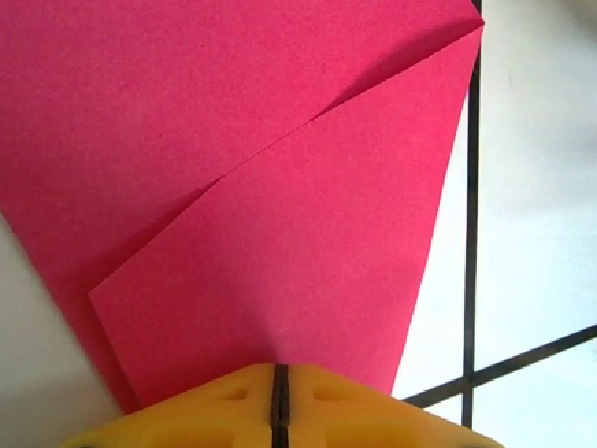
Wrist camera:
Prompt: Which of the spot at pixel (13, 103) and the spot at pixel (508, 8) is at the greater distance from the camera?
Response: the spot at pixel (508, 8)

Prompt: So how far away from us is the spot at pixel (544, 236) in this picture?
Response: approximately 14.2 cm

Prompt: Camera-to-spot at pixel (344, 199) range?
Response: approximately 9.9 cm

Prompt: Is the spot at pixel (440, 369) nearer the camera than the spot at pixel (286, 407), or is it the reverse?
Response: the spot at pixel (286, 407)

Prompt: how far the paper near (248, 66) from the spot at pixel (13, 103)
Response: approximately 3.5 cm

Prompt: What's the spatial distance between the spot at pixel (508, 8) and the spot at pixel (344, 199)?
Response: approximately 6.5 cm

